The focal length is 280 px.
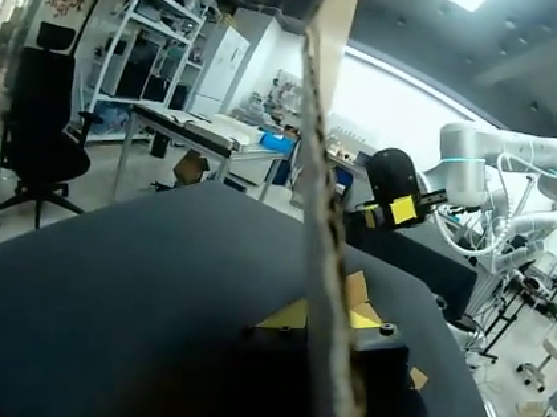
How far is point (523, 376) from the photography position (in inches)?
55.39

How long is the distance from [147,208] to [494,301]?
2.18 metres

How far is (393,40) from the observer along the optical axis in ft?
11.88

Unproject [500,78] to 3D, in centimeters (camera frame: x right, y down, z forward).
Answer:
(302.9, -184.3, 265.7)

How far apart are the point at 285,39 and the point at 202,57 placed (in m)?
1.94

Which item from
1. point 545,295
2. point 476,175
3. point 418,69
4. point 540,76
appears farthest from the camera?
point 418,69

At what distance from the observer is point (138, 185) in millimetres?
2218

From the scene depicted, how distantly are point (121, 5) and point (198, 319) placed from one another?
297.4 centimetres

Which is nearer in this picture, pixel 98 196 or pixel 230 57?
pixel 98 196

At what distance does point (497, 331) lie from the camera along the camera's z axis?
79.86 inches

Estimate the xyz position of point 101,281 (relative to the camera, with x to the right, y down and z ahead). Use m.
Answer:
(-0.219, 0.088, 0.284)

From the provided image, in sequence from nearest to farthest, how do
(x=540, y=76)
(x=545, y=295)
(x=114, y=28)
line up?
1. (x=545, y=295)
2. (x=114, y=28)
3. (x=540, y=76)

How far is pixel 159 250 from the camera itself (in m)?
0.40

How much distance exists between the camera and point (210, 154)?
4.466 feet

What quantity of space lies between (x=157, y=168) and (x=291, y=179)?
207.7 cm

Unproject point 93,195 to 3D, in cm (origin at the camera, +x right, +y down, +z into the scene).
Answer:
(-141.1, -9.0, 177.8)

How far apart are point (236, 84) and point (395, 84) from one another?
266.9 cm

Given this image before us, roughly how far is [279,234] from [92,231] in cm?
39.9

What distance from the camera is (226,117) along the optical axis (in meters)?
1.99

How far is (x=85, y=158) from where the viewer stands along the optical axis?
126.4cm

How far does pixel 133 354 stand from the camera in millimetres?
220

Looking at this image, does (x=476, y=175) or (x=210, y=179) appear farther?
(x=210, y=179)

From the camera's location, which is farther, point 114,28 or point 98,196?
point 114,28
